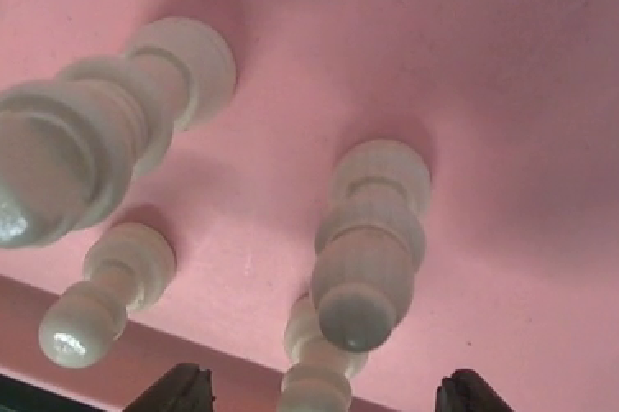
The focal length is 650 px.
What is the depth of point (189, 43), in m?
0.10
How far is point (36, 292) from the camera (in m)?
0.13
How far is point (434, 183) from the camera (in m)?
0.11
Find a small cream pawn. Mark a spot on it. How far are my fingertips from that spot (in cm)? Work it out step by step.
Where the fingertips would meet: pixel (329, 402), depth ≈ 9.5 cm
Small cream pawn: pixel (130, 266), depth ≈ 11.1 cm
Forward = object depth - fingertip depth = 11.1 - 9.5 = 1.6 cm
Right of the fingertips ≈ -3.4 cm
Down from the fingertips ≈ -1.8 cm
Total distance = √(forward² + right² + down²) = √(1.6² + (-3.4)² + (-1.8)²) = 4.2 cm
